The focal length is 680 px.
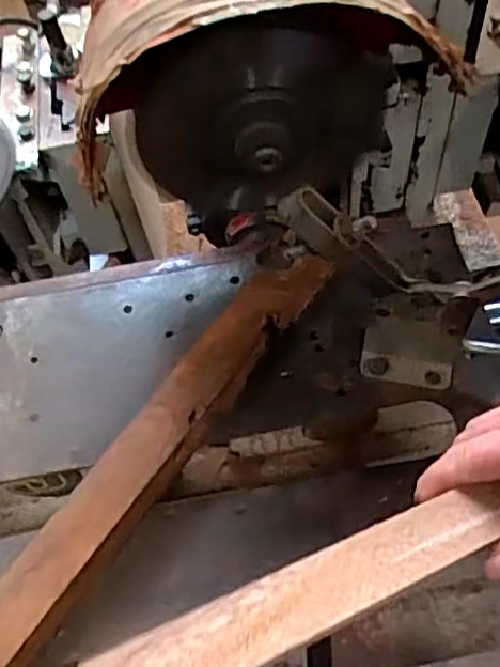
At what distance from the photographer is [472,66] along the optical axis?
2.252 feet

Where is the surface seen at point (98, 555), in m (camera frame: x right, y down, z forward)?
(-0.099, 0.144, 0.461)

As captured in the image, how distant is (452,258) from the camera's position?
1.965ft

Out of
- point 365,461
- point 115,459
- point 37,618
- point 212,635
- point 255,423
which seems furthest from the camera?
point 365,461

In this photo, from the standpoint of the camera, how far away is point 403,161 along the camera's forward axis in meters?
0.781

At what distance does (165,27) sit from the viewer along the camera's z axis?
38.4cm

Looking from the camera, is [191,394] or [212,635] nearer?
[212,635]

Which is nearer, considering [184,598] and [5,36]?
[184,598]

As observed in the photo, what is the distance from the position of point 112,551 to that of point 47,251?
41.6 centimetres

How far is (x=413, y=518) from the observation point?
0.330 m

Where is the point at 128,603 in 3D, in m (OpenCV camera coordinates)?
(-0.081, 0.179, 0.473)

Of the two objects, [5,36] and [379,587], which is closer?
[379,587]

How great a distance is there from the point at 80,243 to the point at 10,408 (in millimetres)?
303

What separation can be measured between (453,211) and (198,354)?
25.74 inches

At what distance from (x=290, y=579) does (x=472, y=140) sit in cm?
62.3

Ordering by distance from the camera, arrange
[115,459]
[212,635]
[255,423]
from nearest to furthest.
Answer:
[212,635]
[115,459]
[255,423]

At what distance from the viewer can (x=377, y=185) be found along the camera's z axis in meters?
0.815

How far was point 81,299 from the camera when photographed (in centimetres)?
60.0

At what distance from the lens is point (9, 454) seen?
1.733ft

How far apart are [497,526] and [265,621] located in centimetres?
12.4

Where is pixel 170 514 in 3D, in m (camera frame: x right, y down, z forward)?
(-0.057, 0.128, 0.501)

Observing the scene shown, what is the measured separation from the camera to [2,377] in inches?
22.19

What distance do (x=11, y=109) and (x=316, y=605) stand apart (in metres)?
0.614
